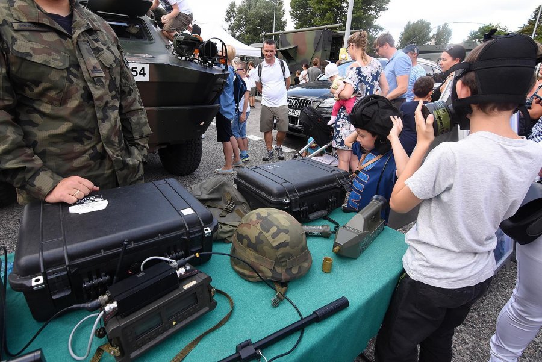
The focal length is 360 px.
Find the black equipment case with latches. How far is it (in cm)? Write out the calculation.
Position in the image: (99, 241)
Edges: (9, 276), (204, 207)
Span in pixels = sqrt((204 - 9)^2 + (276 - 207)^2) = 207 px
Actual span ≈ 52.0 cm
Distance from the camera = focal length * actual span / span in pixels = 360 * 52.0 / 207 = 90.4 cm
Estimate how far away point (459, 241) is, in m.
0.952
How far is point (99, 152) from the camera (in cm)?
124.0
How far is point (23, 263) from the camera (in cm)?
79.9
